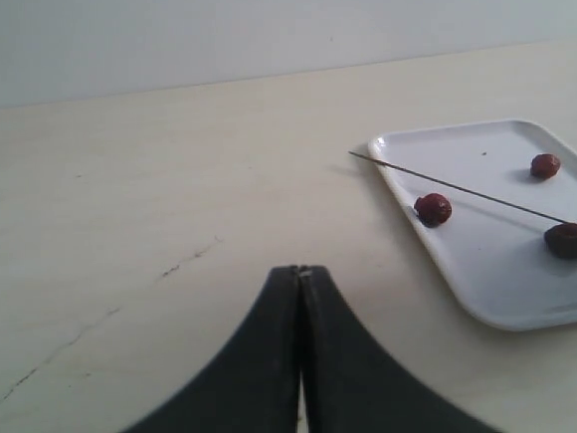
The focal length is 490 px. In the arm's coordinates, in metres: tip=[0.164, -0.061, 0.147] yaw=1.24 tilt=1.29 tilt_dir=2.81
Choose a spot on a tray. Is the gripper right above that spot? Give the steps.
Tray: at (493, 294)
Going straight down, the gripper lands: below the image
Error right in the image ≈ 0.139 m
Error up in the image ≈ 0.151 m
Image right, in the arm's axes = (cos(yaw), sin(yaw)) = (cos(1.24), sin(1.24)) = (0.325, 0.946)
Image up, in the arm's axes = (-sin(yaw), cos(yaw)) = (-0.946, 0.325)
Move = error right * image right + error up * image up = 0.139 * (0.325, 0.946) + 0.151 * (-0.946, 0.325) = (-0.098, 0.181) m
New position = tip + move = (0.164, -0.061) + (-0.098, 0.181) = (0.066, 0.120) m
Distance to move = sqrt((-0.098)^2 + 0.181^2) = 0.206 m
Lined up (within 0.02 m)? 0.206 >= 0.02, so no
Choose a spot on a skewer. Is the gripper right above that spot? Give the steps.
Skewer: at (456, 187)
Going straight down, the gripper lands: below the image
Error right in the image ≈ 0.148 m
Error up in the image ≈ 0.280 m
Image right, in the arm's axes = (cos(yaw), sin(yaw)) = (cos(1.24), sin(1.24)) = (0.325, 0.946)
Image up, in the arm's axes = (-sin(yaw), cos(yaw)) = (-0.946, 0.325)
Move = error right * image right + error up * image up = 0.148 * (0.325, 0.946) + 0.280 * (-0.946, 0.325) = (-0.217, 0.231) m
New position = tip + move = (0.164, -0.061) + (-0.217, 0.231) = (-0.053, 0.170) m
Distance to move = sqrt((-0.217)^2 + 0.231^2) = 0.317 m
Lined up (within 0.02 m)? 0.317 >= 0.02, so no
